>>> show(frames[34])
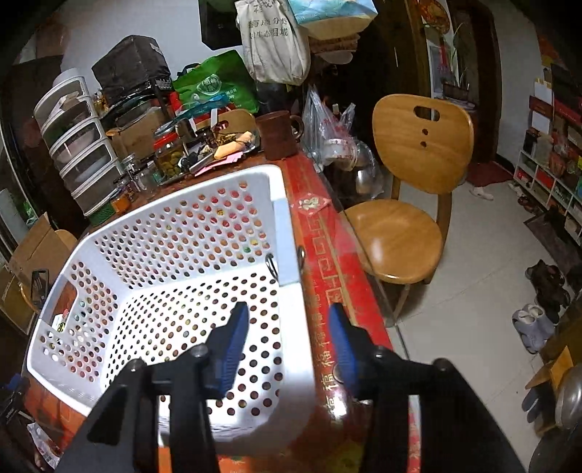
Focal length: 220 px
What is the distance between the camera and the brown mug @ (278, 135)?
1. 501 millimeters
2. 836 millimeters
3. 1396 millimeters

1.

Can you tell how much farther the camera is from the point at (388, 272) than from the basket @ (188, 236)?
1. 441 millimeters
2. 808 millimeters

1.

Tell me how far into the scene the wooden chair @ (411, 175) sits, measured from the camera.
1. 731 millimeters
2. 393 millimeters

1.

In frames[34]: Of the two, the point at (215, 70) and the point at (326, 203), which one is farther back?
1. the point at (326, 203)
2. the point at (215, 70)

2.

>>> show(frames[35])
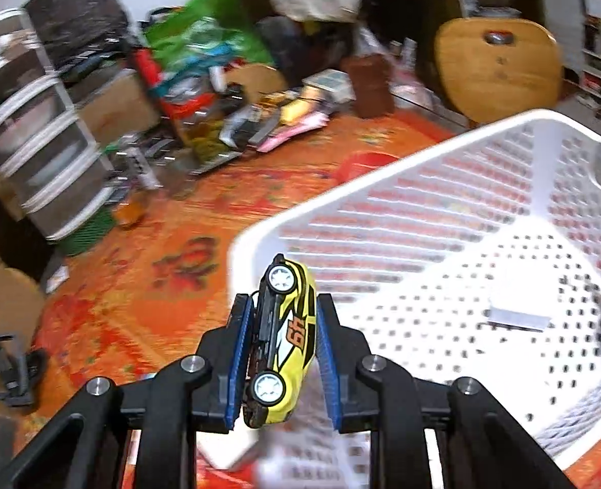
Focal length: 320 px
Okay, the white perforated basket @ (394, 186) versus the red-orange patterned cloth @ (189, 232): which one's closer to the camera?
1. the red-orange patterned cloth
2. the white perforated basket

2.

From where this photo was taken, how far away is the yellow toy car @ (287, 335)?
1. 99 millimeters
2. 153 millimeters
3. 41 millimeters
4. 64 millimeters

1.

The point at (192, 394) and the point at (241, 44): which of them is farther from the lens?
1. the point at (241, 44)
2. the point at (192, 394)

1.

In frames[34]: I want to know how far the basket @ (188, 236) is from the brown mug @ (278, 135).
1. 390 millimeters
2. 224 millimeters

1.

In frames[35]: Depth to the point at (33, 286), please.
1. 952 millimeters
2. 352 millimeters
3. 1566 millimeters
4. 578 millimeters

4.

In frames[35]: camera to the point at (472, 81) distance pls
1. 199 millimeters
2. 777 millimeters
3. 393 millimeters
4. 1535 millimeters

2.

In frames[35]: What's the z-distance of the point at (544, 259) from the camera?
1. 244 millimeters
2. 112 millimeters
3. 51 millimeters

1.

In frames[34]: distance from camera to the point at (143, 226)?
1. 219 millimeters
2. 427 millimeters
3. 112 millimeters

1.

